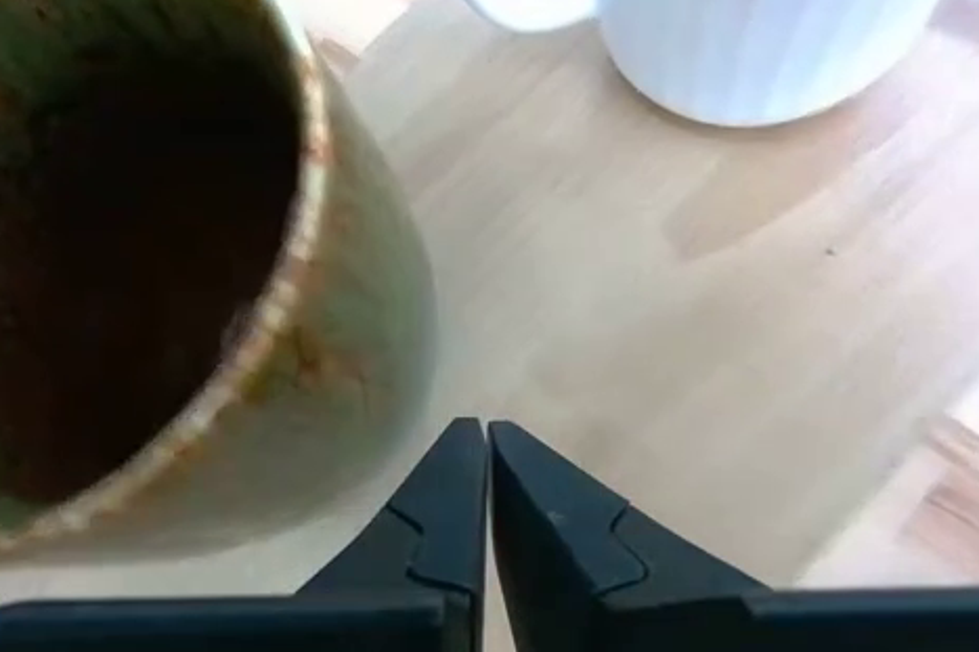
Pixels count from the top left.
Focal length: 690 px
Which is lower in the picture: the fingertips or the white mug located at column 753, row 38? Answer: the fingertips
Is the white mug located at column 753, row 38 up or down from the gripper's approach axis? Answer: up
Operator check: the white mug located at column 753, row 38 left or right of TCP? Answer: right
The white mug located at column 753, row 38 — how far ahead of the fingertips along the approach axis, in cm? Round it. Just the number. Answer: 7
